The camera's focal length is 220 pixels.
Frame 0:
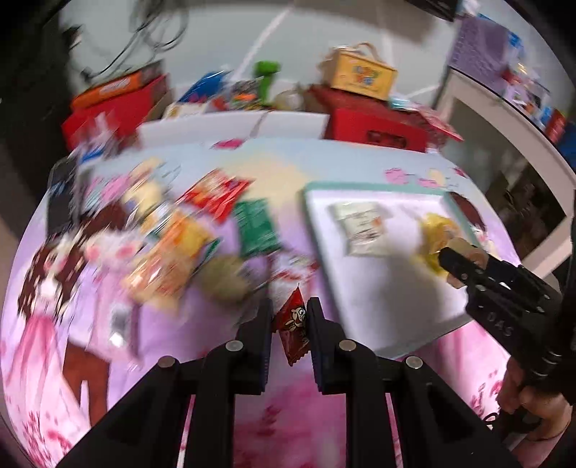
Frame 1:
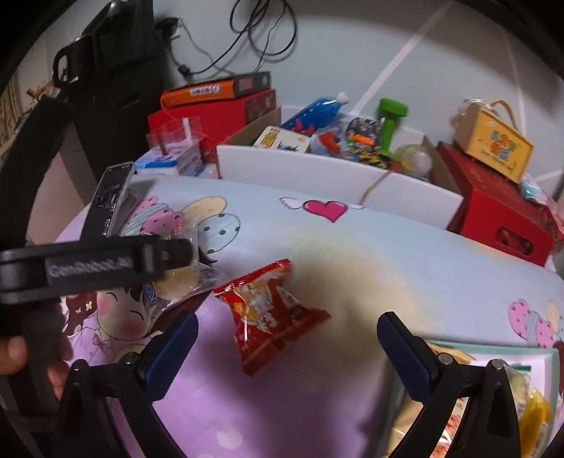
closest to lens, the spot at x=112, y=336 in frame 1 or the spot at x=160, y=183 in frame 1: The spot at x=112, y=336 in frame 1.
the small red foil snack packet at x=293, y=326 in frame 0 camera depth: 10.9 cm.
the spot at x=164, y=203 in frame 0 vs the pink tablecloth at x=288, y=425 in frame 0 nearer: The pink tablecloth at x=288, y=425 in frame 0.
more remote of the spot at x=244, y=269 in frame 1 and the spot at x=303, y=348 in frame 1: The spot at x=244, y=269 in frame 1.
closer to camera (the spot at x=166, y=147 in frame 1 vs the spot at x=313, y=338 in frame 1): The spot at x=313, y=338 in frame 1.
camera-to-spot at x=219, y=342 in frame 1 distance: 16.4 cm.
